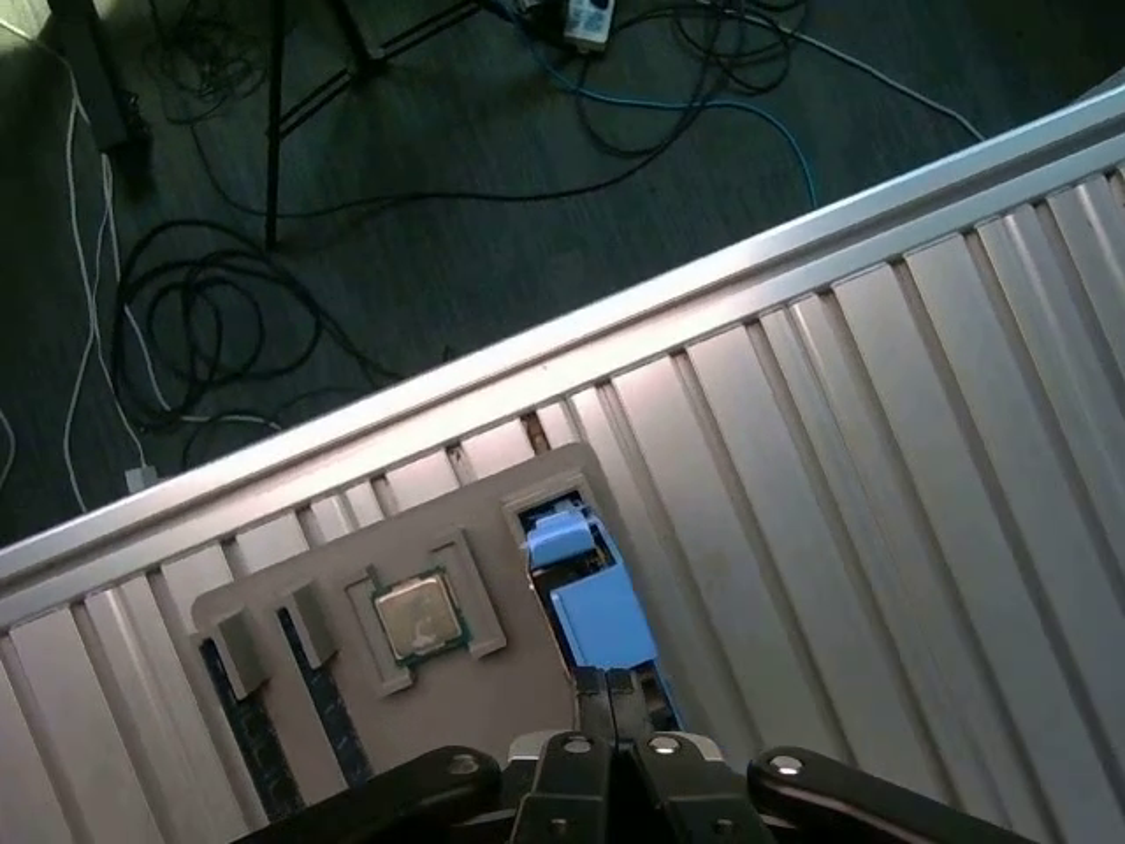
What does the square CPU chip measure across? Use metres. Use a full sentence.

The physical width of the square CPU chip comes out to 0.03 m.

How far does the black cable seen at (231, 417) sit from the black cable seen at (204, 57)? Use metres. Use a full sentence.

From the black cable seen at (204, 57) to the black cable seen at (231, 417) it is 0.63 m.

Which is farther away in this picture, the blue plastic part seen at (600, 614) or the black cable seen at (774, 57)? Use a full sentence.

Of the blue plastic part seen at (600, 614) and the black cable seen at (774, 57), the one farther from the camera is the black cable.

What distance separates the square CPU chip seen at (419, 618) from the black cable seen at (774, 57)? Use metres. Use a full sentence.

In the real scene, the square CPU chip seen at (419, 618) and the black cable seen at (774, 57) are separated by 1.23 m, point to point.

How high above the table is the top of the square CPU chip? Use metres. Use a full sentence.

The top of the square CPU chip is 0.02 m above the table.

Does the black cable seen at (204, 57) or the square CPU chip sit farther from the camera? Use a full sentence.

Of the black cable seen at (204, 57) and the square CPU chip, the one sitting further away is the black cable.

